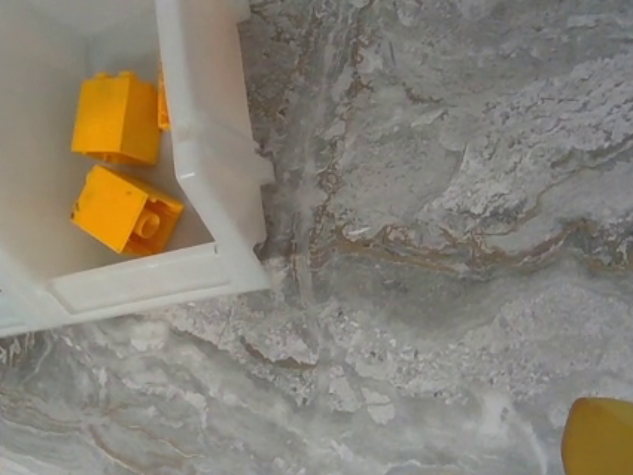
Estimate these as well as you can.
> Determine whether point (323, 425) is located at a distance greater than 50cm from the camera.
No.
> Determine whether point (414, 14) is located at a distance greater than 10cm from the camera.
Yes.
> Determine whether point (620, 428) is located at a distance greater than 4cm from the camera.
Yes.
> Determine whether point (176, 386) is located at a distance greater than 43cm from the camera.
No.
